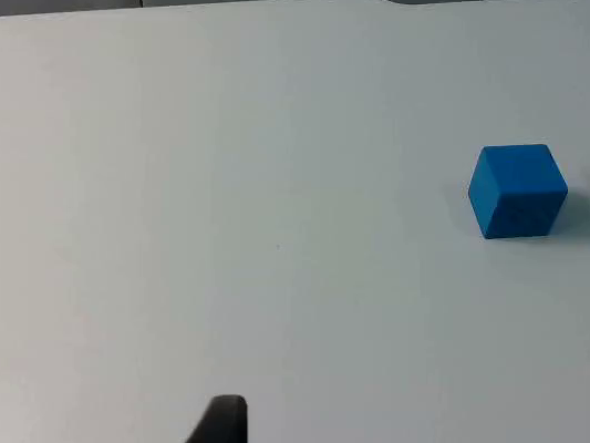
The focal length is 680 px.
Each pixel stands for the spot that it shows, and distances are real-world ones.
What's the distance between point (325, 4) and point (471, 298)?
The distance is about 414 millimeters.
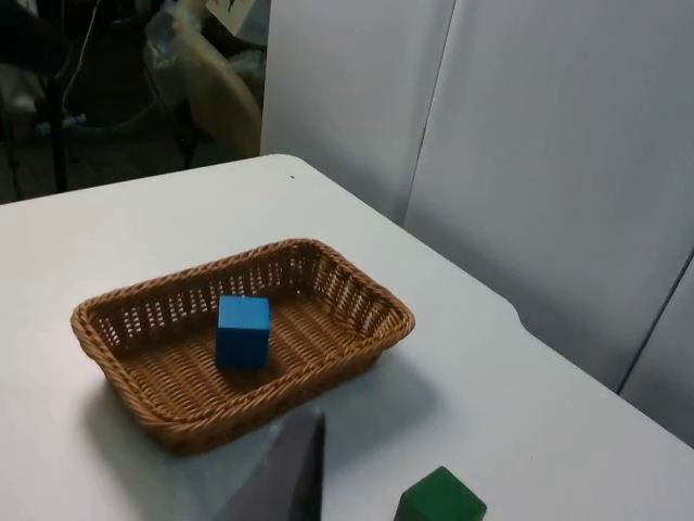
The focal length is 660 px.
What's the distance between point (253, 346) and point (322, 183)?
The distance is about 461 millimeters.
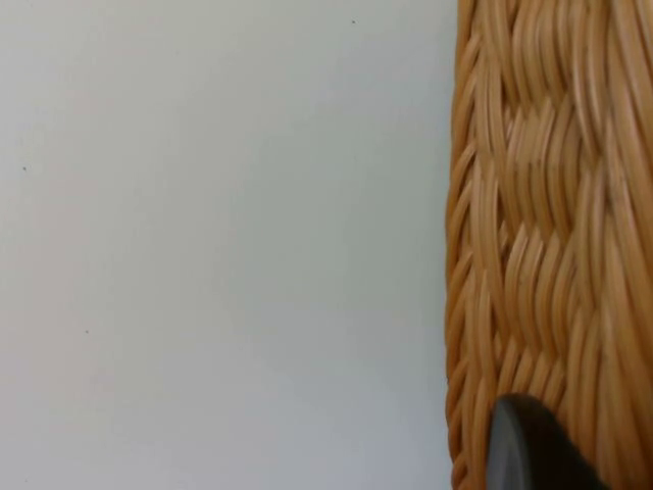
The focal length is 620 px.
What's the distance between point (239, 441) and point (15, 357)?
The distance is about 98 millimeters.
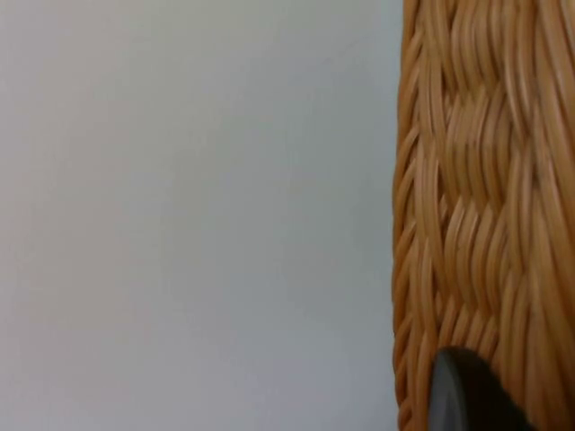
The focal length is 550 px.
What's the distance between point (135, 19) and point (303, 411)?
The distance is about 229 millimeters.
